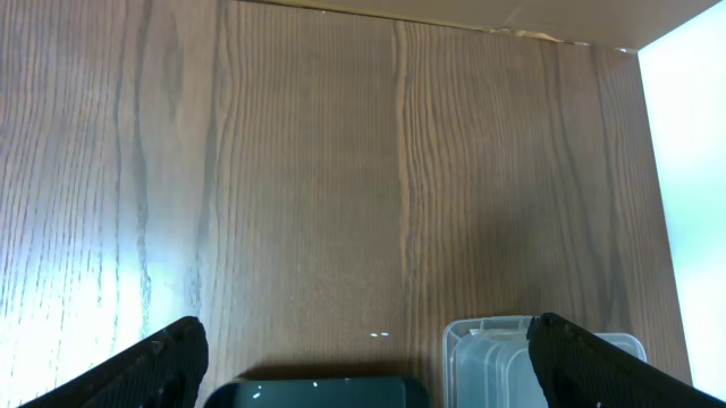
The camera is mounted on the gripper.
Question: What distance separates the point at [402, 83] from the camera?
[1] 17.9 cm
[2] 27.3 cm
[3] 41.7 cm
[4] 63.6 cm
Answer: 3

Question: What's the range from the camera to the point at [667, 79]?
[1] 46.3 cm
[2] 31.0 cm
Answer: 1

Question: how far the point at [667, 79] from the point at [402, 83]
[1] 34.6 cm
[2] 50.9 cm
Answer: 1

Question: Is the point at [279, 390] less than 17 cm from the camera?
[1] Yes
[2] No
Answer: 2

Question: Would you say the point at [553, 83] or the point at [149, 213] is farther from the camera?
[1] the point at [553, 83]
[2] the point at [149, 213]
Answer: 1

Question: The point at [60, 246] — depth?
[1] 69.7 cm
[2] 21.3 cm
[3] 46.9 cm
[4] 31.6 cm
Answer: 4

